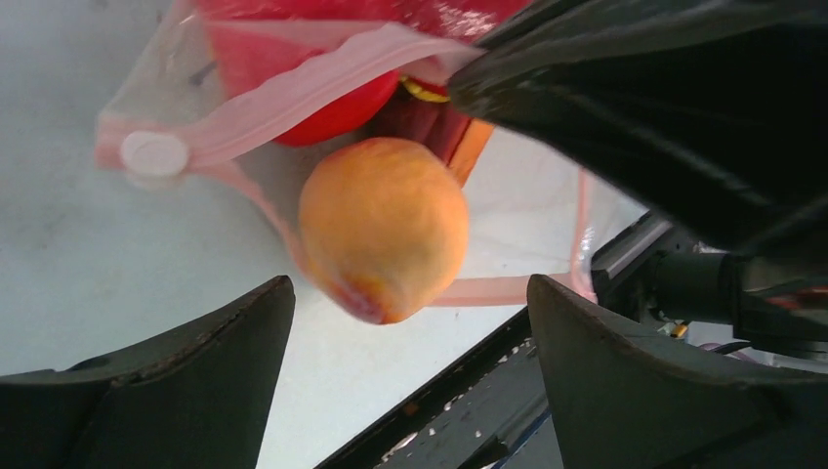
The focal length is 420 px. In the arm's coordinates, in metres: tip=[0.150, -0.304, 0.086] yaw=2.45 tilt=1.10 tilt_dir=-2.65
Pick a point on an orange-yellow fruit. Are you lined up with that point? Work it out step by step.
Orange-yellow fruit: pixel (382, 225)
Going straight down, the gripper lands at: (395, 284)
Offset right in the picture: about -0.006 m
Offset up in the picture: about 0.022 m
Picture right, in the arm's axes = (cos(yaw), sin(yaw)) = (cos(2.45), sin(2.45)) = (-0.770, 0.638)
Picture up, in the arm's axes = (-sin(yaw), cos(yaw)) = (-0.638, -0.770)
Move = offset right * picture right + offset up * picture up = -0.006 * (-0.770, 0.638) + 0.022 * (-0.638, -0.770) = (-0.009, -0.021) m
New position = tip + move = (0.150, -0.304) + (-0.009, -0.021) = (0.141, -0.325) m
Length of the move = sqrt((-0.009)^2 + (-0.021)^2) = 0.023 m
Lined up (within 0.02 m)? 0.023 >= 0.02, so no
